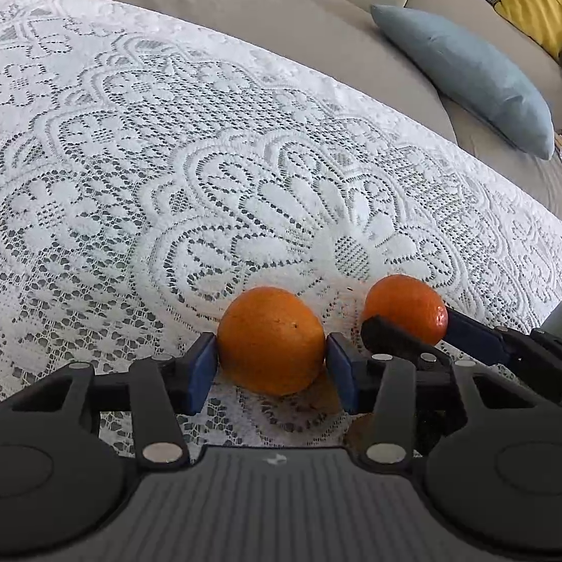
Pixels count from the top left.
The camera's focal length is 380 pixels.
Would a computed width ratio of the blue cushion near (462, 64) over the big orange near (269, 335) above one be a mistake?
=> No
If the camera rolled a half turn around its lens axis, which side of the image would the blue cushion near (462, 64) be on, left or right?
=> Left
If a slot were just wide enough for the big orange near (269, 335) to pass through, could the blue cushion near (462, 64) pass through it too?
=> No
